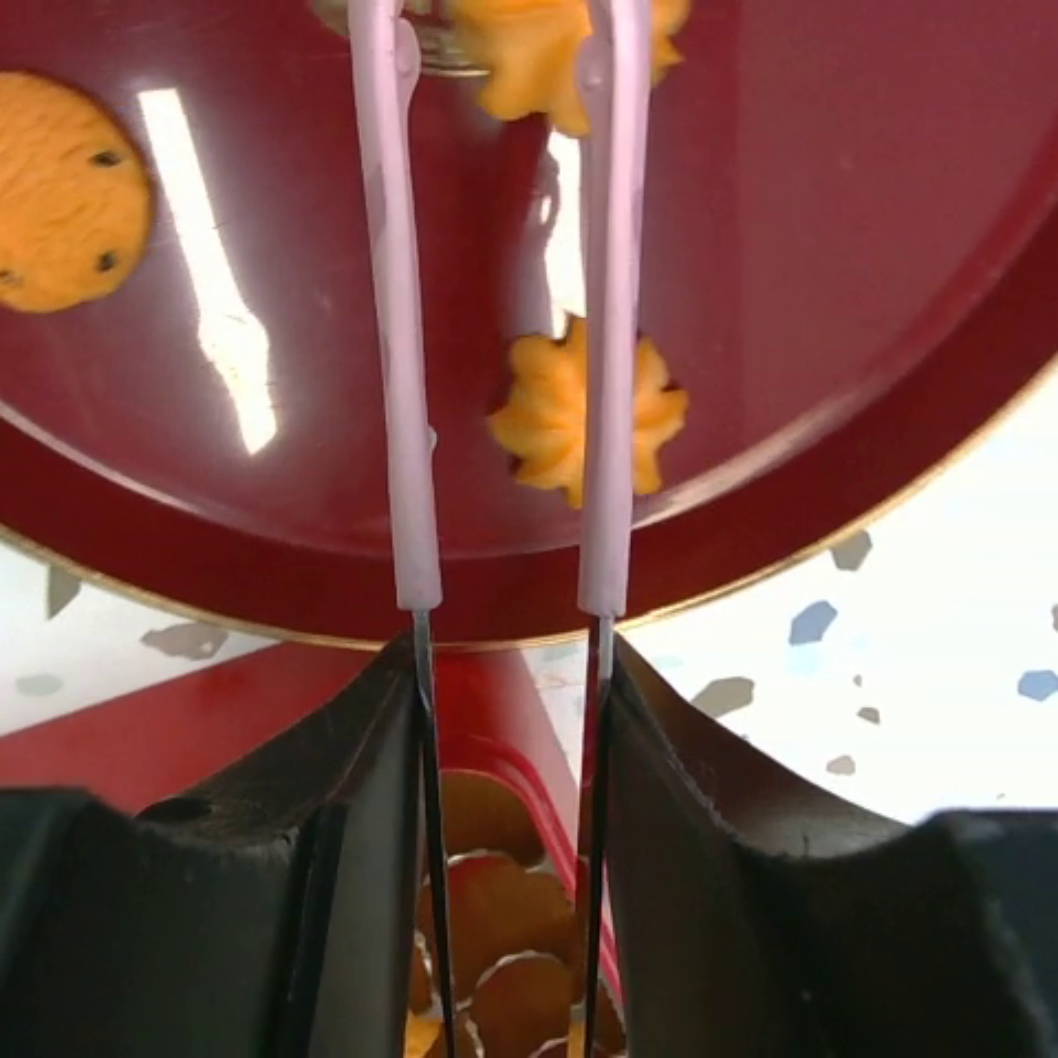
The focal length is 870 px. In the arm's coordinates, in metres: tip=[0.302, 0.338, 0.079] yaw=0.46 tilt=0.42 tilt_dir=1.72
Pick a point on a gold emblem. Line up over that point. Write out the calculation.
Gold emblem: pixel (446, 60)
Spot straight below the gripper: (478, 494)
Offset right in the picture: about -0.004 m
Offset up in the picture: about 0.090 m
Picture right, in the arm's axes = (cos(yaw), sin(yaw)) = (cos(0.46), sin(0.46)) = (0.896, 0.444)
Picture up, in the arm's axes = (-sin(yaw), cos(yaw)) = (-0.444, 0.896)
Move = offset right * picture right + offset up * picture up = -0.004 * (0.896, 0.444) + 0.090 * (-0.444, 0.896) = (-0.044, 0.079) m
New position = tip + move = (0.302, 0.338) + (-0.044, 0.079) = (0.258, 0.417) m
Length of the move = sqrt((-0.044)^2 + 0.079^2) = 0.090 m
Lined up to begin with (within 0.02 m)? 0.090 >= 0.02, so no
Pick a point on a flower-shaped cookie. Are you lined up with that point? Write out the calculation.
Flower-shaped cookie: pixel (538, 424)
Spot straight below the gripper: (478, 494)
Offset right in the picture: about 0.013 m
Offset up in the picture: about 0.020 m
Picture right, in the arm's axes = (cos(yaw), sin(yaw)) = (cos(0.46), sin(0.46)) = (0.896, 0.444)
Picture up, in the arm's axes = (-sin(yaw), cos(yaw)) = (-0.444, 0.896)
Move = offset right * picture right + offset up * picture up = 0.013 * (0.896, 0.444) + 0.020 * (-0.444, 0.896) = (0.003, 0.024) m
New position = tip + move = (0.302, 0.338) + (0.003, 0.024) = (0.305, 0.362) m
Length of the move = sqrt(0.003^2 + 0.024^2) = 0.024 m
Lined up (within 0.02 m)? 0.024 >= 0.02, so no
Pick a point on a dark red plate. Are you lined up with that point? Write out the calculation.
Dark red plate: pixel (902, 192)
Spot straight below the gripper: (478, 494)
Offset right in the picture: about 0.091 m
Offset up in the picture: about 0.067 m
Picture right, in the arm's axes = (cos(yaw), sin(yaw)) = (cos(0.46), sin(0.46)) = (0.896, 0.444)
Picture up, in the arm's axes = (-sin(yaw), cos(yaw)) = (-0.444, 0.896)
Move = offset right * picture right + offset up * picture up = 0.091 * (0.896, 0.444) + 0.067 * (-0.444, 0.896) = (0.052, 0.100) m
New position = tip + move = (0.302, 0.338) + (0.052, 0.100) = (0.354, 0.438) m
Length of the move = sqrt(0.052^2 + 0.100^2) = 0.113 m
Lined up (within 0.02 m)? 0.113 >= 0.02, so no
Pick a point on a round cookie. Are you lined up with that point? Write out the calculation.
Round cookie: pixel (25, 186)
Spot straight below the gripper: (478, 494)
Offset right in the picture: about -0.083 m
Offset up in the picture: about 0.070 m
Picture right, in the arm's axes = (cos(yaw), sin(yaw)) = (cos(0.46), sin(0.46)) = (0.896, 0.444)
Picture up, in the arm's axes = (-sin(yaw), cos(yaw)) = (-0.444, 0.896)
Move = offset right * picture right + offset up * picture up = -0.083 * (0.896, 0.444) + 0.070 * (-0.444, 0.896) = (-0.105, 0.026) m
New position = tip + move = (0.302, 0.338) + (-0.105, 0.026) = (0.197, 0.364) m
Length of the move = sqrt((-0.105)^2 + 0.026^2) = 0.108 m
Lined up (within 0.02 m)? 0.108 >= 0.02, so no
